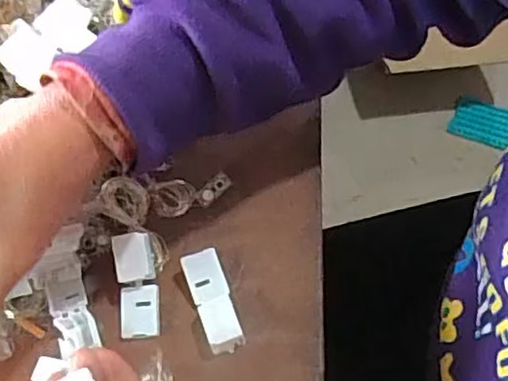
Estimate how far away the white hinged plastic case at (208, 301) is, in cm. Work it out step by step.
Endpoints: (196, 252), (231, 353)
Actual size ≈ 5.5 cm
Apparent size = √((231 - 196)² + (353 - 252)²) = 107 px
Focal length ≈ 630 px
Distance from the camera = focal length × actual size / apparent size = 630 × 5.5 / 107 = 32.4 cm
